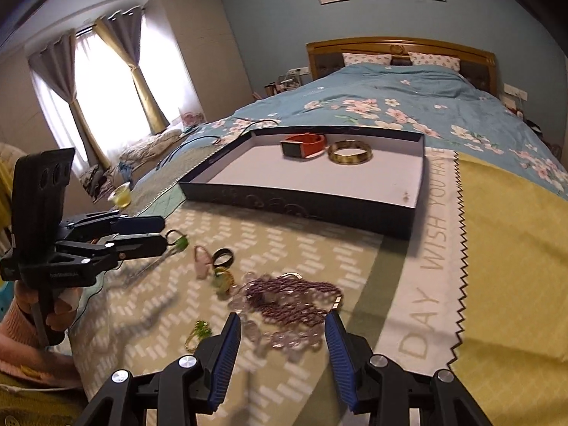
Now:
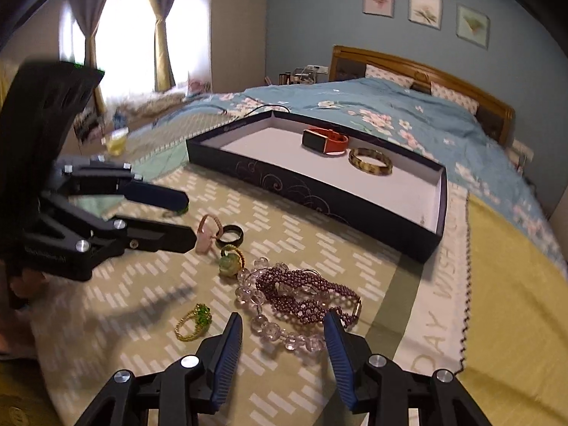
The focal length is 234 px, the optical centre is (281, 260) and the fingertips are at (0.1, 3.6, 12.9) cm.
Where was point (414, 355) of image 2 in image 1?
[400, 336]
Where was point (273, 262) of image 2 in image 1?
[259, 274]
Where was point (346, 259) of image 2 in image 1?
[326, 255]
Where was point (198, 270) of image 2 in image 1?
[199, 294]
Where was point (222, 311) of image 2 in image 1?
[220, 324]
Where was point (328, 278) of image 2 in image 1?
[308, 277]
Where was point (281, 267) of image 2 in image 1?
[265, 277]
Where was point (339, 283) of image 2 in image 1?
[320, 280]
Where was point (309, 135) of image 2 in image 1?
[287, 145]
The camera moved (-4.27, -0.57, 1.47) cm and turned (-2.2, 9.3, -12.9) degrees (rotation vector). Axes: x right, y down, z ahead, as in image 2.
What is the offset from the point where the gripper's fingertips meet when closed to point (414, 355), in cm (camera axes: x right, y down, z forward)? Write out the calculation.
Same point in image 1: (400, 336)
Lens distortion: too large to triangulate
Estimated depth ≈ 12.0 cm
Right of the camera ≈ 8.3 cm
Down from the camera ≈ 5.9 cm
From the fingertips = (right, down, depth) − fingertips = (8.3, 5.9, 12.0) − (0.1, 3.6, 12.9) = (8.2, 2.3, -0.9) cm
Would the fingertips close on that exact spot? no
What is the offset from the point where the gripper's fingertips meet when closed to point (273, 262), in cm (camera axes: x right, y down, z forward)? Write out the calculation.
Same point in image 1: (259, 274)
Lens distortion: small
Without the rotation = (259, 274) rotated by (2.2, -9.3, 12.9) degrees = (218, 256)
Disparity in x = 218 − 273 = -55 px
Pixels from centre = 218 − 281 = -63 px
Depth = (focal length × move right − pixels from centre × move ahead) ÷ disparity = (234 × (-4.27) − (-63) × 1.47) ÷ (-55) = (-999.18 − (-92.61)) ÷ (-55) = -906.57 ÷ (-55) = 16.5 cm
Right of the camera = (x − centre x) × depth ÷ focal length = (273 − 281) × 16.5 ÷ 234 = -0.6 cm
Down from the camera = (y − centre y) × depth ÷ focal length = (262 − 260) × 16.5 ÷ 234 = 0.1 cm
From the fingertips = (right, down, depth) − fingertips = (-0.6, 0.1, 16.5) − (0.1, 3.6, 12.9) = (-0.7, -3.5, 3.6) cm
Would the fingertips close on that exact spot? no
